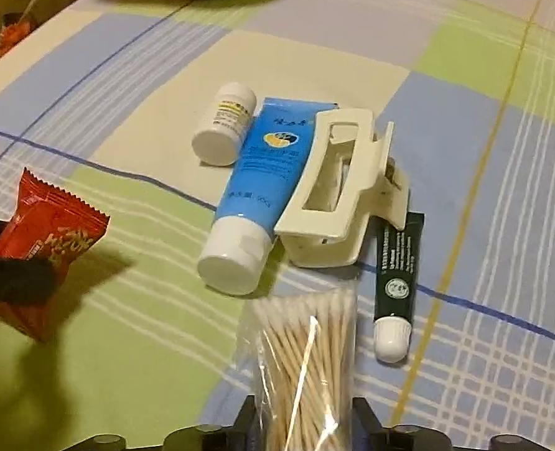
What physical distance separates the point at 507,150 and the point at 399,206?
0.330 feet

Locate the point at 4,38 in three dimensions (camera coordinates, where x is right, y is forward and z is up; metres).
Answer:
(-0.620, 0.873, 0.450)

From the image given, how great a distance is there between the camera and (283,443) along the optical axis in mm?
119

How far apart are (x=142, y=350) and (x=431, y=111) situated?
22.3cm

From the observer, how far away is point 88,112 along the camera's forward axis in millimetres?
299

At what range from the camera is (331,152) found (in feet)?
0.73

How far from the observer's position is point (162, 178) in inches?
9.96

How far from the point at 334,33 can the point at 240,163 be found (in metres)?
0.18

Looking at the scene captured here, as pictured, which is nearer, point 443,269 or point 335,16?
point 443,269

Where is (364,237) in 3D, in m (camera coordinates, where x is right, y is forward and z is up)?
(0.041, 0.219, -0.005)

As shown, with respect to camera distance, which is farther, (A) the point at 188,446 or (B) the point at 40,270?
(B) the point at 40,270

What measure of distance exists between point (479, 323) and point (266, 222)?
0.10m

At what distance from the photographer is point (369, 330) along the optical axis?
189 mm

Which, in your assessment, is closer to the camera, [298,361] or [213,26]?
[298,361]

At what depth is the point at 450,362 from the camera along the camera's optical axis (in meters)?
0.18

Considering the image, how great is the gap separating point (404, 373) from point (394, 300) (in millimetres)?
31

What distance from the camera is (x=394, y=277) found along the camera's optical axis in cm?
19.5

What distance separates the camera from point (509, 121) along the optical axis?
280 millimetres

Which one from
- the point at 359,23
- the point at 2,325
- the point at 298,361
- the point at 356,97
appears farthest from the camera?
the point at 359,23

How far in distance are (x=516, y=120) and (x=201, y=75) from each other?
0.22 m

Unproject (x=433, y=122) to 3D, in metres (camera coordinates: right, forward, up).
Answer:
(0.096, 0.276, 0.067)

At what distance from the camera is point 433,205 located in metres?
0.23

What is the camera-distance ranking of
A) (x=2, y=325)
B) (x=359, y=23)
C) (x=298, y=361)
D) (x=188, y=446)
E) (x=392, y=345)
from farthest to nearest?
(x=359, y=23)
(x=2, y=325)
(x=392, y=345)
(x=298, y=361)
(x=188, y=446)
